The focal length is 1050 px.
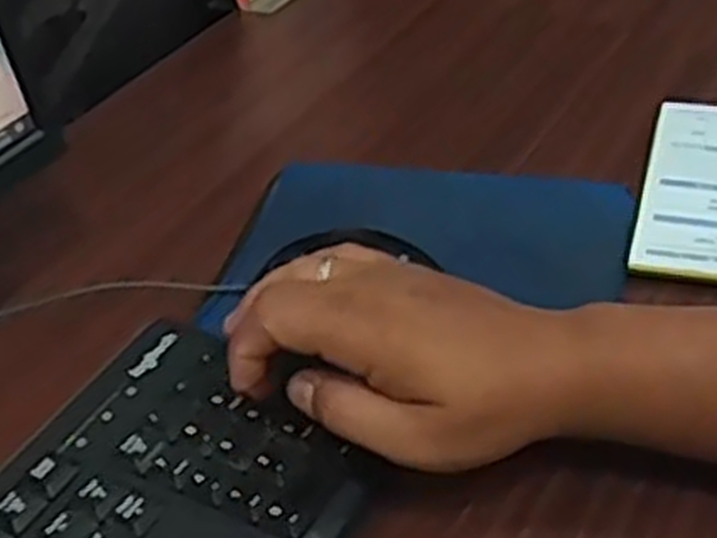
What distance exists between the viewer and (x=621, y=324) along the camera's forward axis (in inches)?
16.69

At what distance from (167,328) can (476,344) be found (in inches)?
6.97

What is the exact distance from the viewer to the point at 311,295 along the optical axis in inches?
16.55

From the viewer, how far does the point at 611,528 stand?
42.9cm

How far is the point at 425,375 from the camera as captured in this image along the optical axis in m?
0.40

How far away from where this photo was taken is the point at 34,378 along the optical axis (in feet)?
1.79

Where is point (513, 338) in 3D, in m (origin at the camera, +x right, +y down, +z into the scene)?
(0.064, 0.028, 0.422)

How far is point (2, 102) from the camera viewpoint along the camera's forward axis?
1.738ft

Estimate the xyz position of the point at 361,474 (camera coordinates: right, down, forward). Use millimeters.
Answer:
(3, 87, 449)

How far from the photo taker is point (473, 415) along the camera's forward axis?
0.40 metres

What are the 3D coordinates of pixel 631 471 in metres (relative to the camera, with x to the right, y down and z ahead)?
(0.120, 0.088, 0.446)

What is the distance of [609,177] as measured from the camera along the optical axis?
24.20 inches

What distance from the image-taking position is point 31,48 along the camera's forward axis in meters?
0.72
